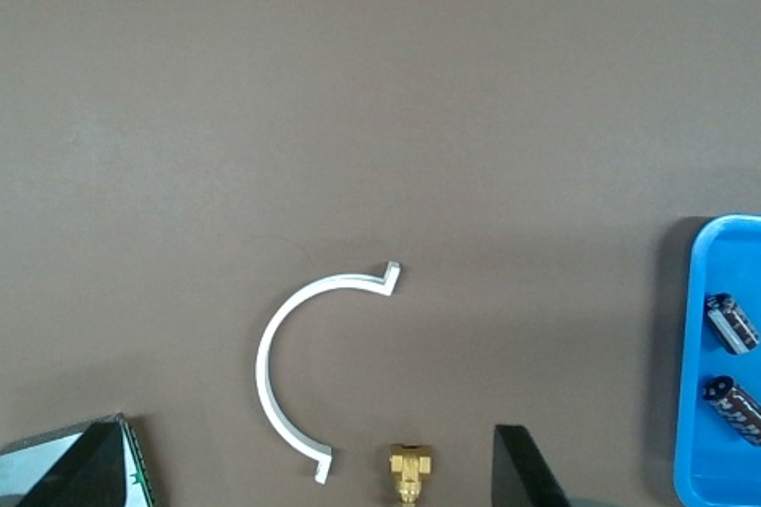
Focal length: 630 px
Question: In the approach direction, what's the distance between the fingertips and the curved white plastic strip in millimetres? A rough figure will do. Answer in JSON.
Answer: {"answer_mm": 373}

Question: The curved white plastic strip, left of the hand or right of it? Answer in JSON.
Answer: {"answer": "right"}

